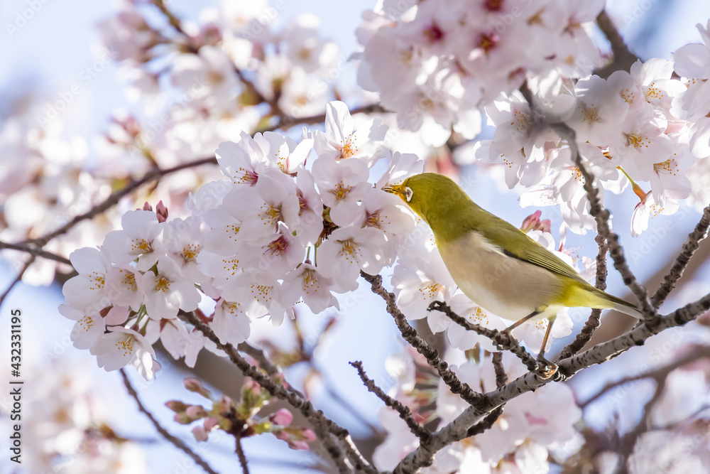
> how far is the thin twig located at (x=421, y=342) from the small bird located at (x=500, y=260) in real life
Around 5.5 cm.
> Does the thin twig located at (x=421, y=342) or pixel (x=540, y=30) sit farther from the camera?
The more distant is the thin twig located at (x=421, y=342).
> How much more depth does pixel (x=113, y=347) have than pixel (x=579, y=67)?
I'd say 5.5 cm.
